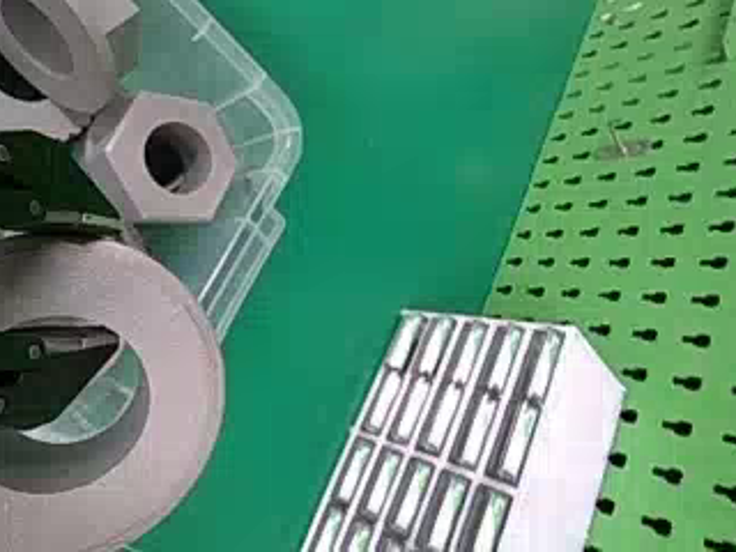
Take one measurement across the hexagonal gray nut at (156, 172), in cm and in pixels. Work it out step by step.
True span ≈ 8.7 cm
Endpoints: (156, 95), (156, 221)
Span in pixels = 221 - 95 = 126 px
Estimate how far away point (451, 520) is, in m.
0.448
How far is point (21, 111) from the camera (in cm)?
33.0
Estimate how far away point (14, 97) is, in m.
0.352
